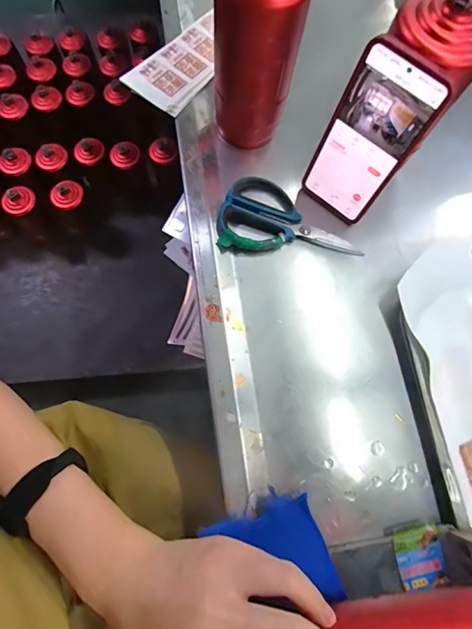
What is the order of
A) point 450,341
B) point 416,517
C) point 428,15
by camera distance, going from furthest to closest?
point 450,341 → point 416,517 → point 428,15

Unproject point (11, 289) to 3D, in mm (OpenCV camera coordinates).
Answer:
(-612, -69, 1003)

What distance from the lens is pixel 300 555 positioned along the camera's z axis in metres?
0.293

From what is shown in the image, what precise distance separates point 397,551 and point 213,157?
1.493 ft

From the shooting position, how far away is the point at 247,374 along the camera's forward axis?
0.373 meters

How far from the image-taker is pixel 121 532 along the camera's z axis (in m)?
0.266

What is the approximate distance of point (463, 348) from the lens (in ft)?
1.263

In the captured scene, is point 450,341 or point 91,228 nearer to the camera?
point 450,341

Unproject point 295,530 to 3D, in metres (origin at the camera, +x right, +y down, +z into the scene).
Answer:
(0.050, 0.180, 0.307)

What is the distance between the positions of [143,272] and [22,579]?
859 mm

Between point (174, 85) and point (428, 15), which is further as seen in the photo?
point (174, 85)

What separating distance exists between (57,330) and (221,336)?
2.550 ft

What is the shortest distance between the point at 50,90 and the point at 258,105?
87.9 cm

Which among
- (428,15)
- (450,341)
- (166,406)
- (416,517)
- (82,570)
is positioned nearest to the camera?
(82,570)

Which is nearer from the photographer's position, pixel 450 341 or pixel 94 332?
pixel 450 341

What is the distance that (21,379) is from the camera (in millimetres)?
963

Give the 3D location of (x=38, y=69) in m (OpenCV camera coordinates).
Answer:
(-0.546, -0.676, 1.016)

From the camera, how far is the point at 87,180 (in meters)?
1.122

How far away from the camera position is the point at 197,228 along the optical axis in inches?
16.30

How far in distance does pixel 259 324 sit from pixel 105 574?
0.805 feet

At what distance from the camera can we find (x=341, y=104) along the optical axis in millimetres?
344

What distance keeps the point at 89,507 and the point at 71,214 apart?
3.092 feet

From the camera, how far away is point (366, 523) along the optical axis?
0.344 metres
